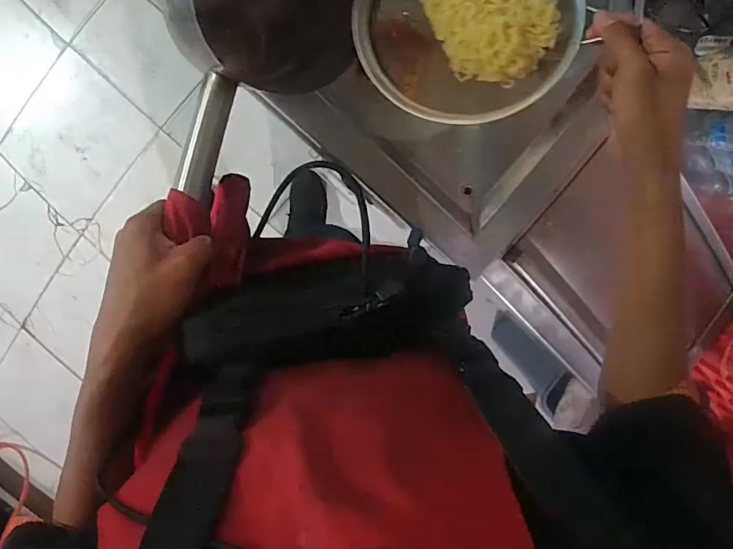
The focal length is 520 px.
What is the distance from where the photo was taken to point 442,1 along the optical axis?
0.390m

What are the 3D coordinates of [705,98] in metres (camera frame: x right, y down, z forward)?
(0.444, -0.217, 0.535)

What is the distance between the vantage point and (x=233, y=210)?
17.20 inches

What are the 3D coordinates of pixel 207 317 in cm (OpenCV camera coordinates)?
(-11.5, 3.2, 36.3)

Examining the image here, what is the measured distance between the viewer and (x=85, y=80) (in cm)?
123.8

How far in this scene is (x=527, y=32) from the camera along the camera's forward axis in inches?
14.56

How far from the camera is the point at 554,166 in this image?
0.677 m

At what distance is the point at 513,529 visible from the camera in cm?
21.8

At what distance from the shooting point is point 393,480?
23.6cm

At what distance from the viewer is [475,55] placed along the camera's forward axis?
0.393m

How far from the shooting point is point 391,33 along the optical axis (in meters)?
0.547

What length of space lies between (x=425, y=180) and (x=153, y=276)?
1.171 feet

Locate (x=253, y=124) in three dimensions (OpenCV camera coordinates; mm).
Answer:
(-308, -405, 1338)
